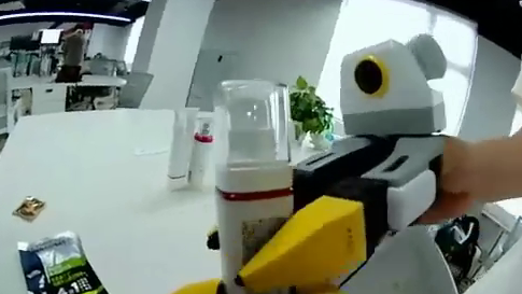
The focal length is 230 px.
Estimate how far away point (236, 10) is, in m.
3.061
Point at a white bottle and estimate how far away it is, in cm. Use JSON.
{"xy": [252, 110], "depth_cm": 8.1}
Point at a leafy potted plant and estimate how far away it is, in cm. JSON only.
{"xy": [312, 117], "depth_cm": 118.7}
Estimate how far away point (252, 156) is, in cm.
8.1
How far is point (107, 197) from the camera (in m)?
0.386
